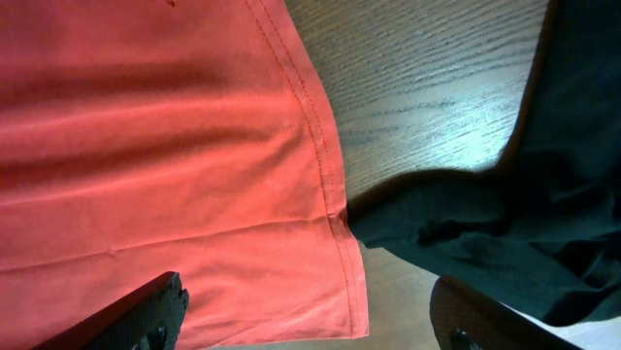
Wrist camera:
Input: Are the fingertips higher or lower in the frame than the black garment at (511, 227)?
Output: lower
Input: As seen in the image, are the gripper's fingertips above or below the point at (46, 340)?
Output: above
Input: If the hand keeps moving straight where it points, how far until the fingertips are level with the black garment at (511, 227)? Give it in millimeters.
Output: ~88 mm
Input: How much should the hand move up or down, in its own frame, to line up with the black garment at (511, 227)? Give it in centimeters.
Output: 3.7 cm down
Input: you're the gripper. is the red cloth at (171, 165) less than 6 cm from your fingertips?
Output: no
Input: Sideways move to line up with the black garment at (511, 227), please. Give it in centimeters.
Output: 12.3 cm right
